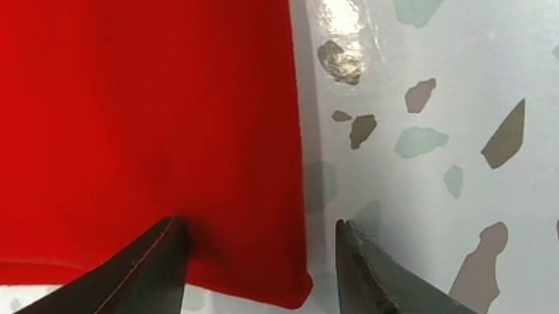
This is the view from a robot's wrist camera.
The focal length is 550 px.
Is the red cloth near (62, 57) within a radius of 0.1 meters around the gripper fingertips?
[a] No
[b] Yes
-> b
